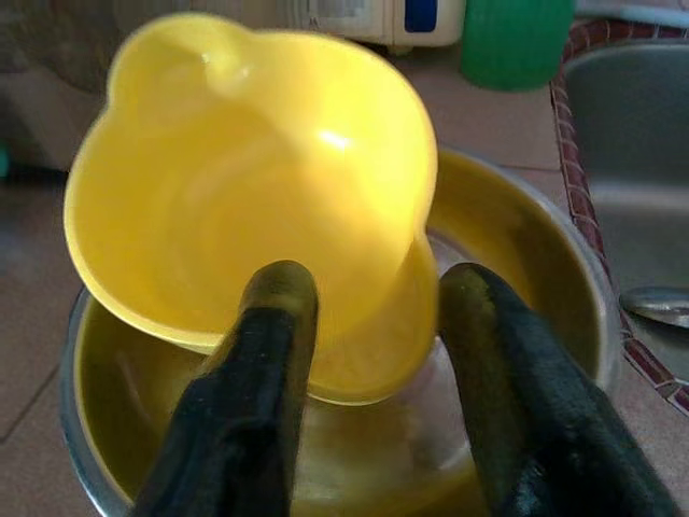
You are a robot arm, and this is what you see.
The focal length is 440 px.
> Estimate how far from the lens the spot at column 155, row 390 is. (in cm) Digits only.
14.2
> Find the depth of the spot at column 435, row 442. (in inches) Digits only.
5.3
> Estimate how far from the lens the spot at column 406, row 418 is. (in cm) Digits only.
14.0
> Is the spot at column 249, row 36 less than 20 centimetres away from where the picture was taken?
yes
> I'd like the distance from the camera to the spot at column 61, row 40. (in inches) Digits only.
7.3
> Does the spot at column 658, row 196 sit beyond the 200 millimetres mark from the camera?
yes
